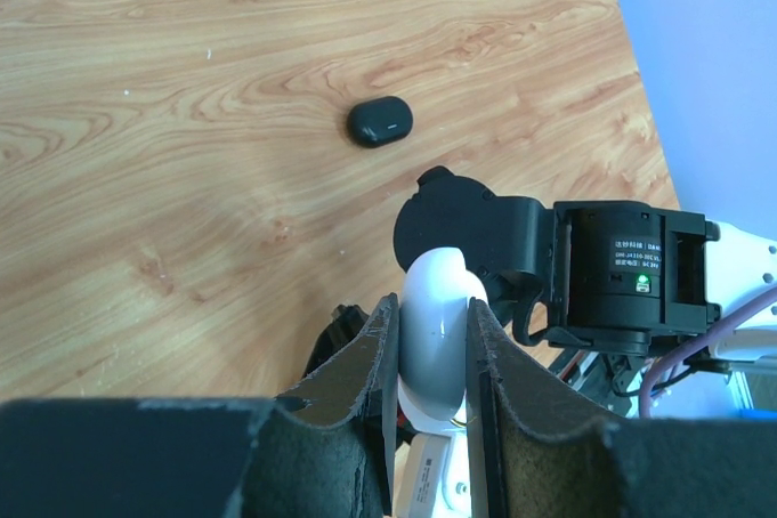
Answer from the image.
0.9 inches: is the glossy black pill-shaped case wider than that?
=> yes
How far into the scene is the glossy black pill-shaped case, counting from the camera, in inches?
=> 16.4 inches
